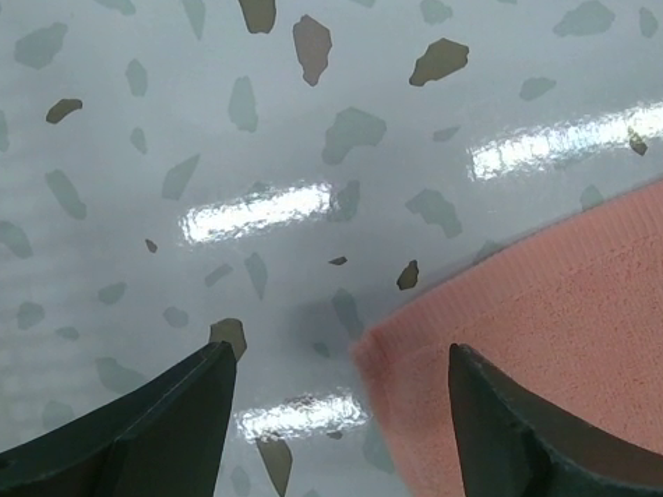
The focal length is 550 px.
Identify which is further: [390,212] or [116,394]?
[116,394]

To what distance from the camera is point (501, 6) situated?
162 millimetres

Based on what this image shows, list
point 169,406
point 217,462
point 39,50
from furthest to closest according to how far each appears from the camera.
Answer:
1. point 39,50
2. point 217,462
3. point 169,406

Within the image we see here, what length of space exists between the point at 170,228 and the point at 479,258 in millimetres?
103

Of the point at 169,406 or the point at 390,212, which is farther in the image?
the point at 390,212

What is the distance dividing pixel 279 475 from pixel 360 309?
0.067 m

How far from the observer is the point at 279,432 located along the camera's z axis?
0.622 ft

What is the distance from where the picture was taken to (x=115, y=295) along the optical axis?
0.194 metres

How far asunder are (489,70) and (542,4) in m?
0.024

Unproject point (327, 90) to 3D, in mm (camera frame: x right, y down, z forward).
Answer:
(-1, -50, 174)

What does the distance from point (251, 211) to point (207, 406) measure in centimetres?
7.6

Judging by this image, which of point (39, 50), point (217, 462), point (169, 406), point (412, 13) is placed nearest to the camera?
point (169, 406)

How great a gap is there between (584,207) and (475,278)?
0.131ft

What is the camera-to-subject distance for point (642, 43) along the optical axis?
0.156 meters

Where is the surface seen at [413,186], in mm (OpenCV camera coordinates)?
(26, -20, 172)

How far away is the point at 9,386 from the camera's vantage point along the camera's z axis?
0.206 metres

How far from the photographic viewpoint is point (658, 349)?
16.4 cm

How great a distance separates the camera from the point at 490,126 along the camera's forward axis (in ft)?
0.545

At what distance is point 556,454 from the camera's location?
0.072 m

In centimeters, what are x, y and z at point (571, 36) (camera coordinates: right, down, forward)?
(7.2, -6.3, 15.9)

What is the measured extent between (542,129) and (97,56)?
146 mm

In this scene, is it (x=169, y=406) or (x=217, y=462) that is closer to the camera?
(x=169, y=406)

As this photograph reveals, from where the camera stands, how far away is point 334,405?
185 mm
